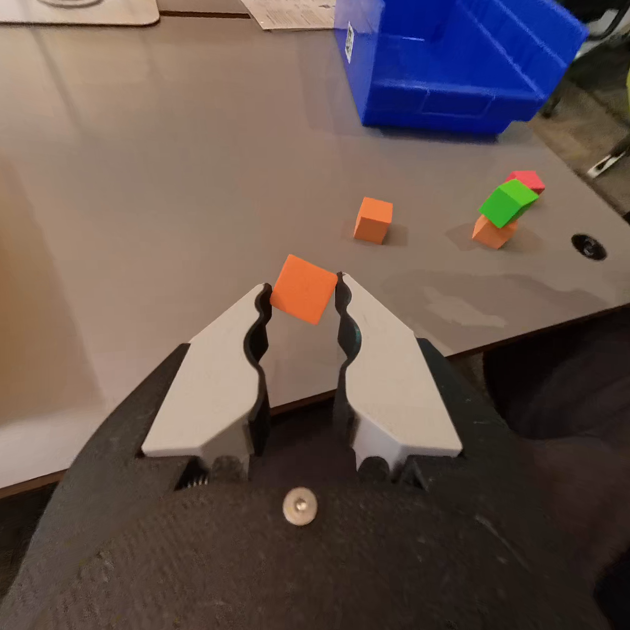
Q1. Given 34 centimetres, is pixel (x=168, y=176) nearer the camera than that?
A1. Yes.

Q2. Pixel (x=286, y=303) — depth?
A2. 13 centimetres.

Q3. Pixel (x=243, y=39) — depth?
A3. 40 centimetres.

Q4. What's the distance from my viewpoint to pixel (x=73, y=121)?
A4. 27 centimetres.

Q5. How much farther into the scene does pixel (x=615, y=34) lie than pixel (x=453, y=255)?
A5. 250 centimetres.

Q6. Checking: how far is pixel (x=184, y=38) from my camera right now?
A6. 38 centimetres.

